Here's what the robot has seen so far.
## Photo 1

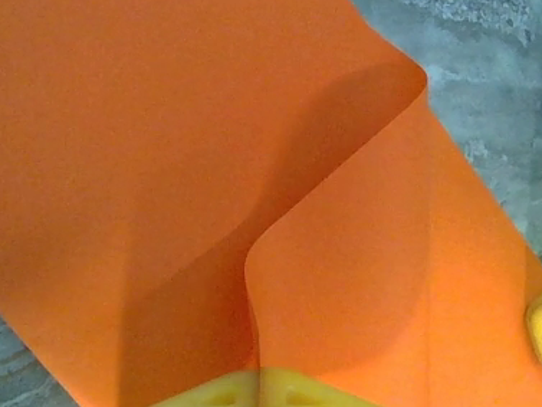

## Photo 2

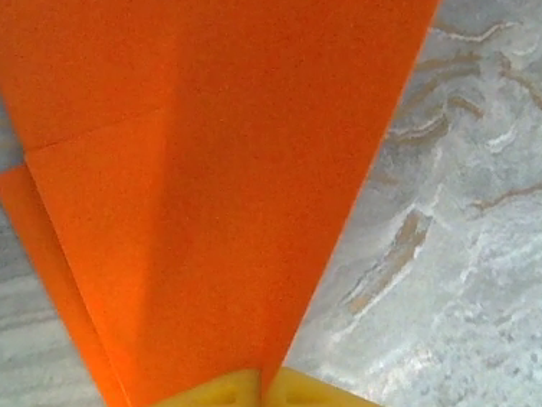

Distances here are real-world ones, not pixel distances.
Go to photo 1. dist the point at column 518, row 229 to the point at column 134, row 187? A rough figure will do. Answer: Approx. 4 inches.
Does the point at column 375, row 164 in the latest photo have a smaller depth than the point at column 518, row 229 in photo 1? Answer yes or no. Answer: Yes.
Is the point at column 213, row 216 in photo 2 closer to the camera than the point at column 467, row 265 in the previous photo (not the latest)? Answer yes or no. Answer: Yes.
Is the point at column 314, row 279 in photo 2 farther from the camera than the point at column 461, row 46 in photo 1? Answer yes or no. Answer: No.
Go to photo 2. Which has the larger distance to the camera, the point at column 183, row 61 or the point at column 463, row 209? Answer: The point at column 463, row 209.
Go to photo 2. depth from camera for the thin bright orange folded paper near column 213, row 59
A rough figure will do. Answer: Approx. 4 inches.
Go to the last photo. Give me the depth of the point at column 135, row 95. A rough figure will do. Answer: Approx. 3 inches.
